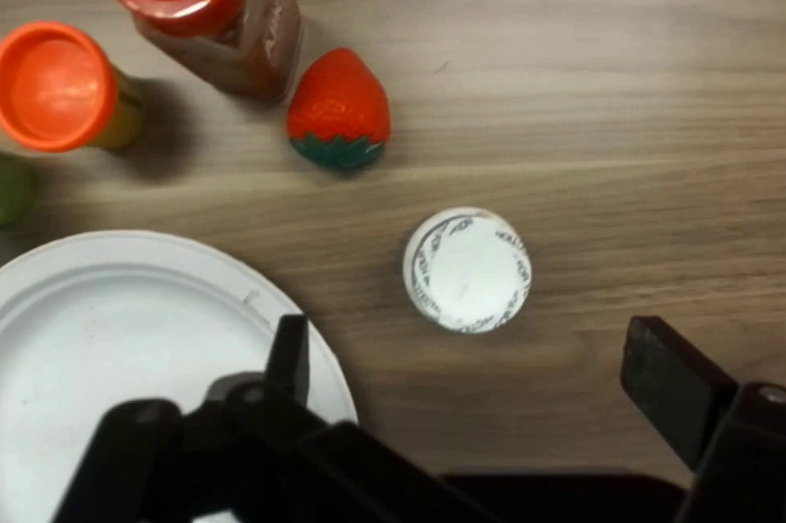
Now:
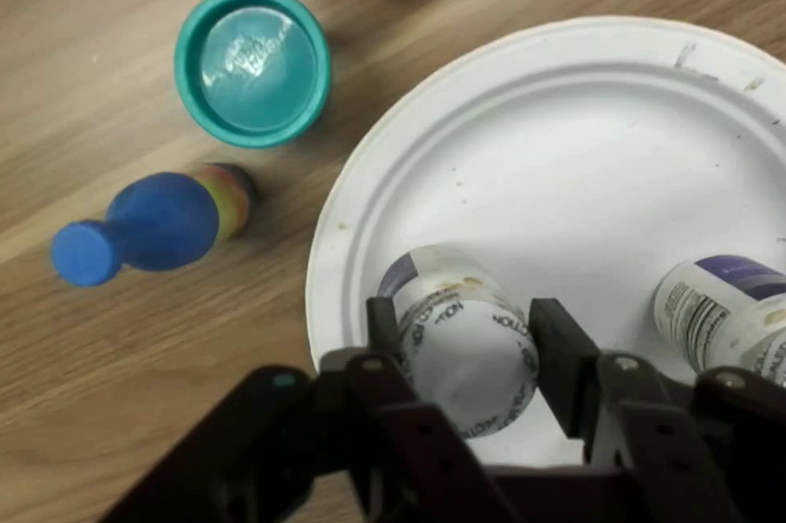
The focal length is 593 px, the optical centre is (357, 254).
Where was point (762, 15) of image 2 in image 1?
[336, 289]
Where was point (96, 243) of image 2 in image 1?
out of view
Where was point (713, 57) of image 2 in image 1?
[269, 307]
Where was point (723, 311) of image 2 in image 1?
hidden
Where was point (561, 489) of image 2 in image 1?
on the gripper
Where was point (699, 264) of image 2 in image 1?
hidden
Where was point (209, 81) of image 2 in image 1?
out of view
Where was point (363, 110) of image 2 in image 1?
[43, 235]
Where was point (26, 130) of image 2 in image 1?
out of view
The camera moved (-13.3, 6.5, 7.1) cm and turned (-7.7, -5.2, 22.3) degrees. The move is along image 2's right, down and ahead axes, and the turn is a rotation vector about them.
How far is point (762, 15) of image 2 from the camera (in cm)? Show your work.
Match in image 1: (336, 289)
Lens distortion: small
With the camera's turn undone = (336, 289) rotated by (7.7, 5.2, -22.3) degrees = (388, 206)
Parallax in x = 388 − 762 = -374 px
Pixels from centre = 388 − 357 = 31 px
Depth = (focal length × move right − pixels from centre × move ahead) / parallax = (593 × (-13.3) − 31 × 7.1) / (-374) = (-7886.9 − 220.1) / (-374) = -8107 / (-374) = 21.7 cm
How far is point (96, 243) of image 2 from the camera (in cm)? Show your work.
Match in image 1: out of view, so can't triangulate
Depth ≈ 14.8 cm
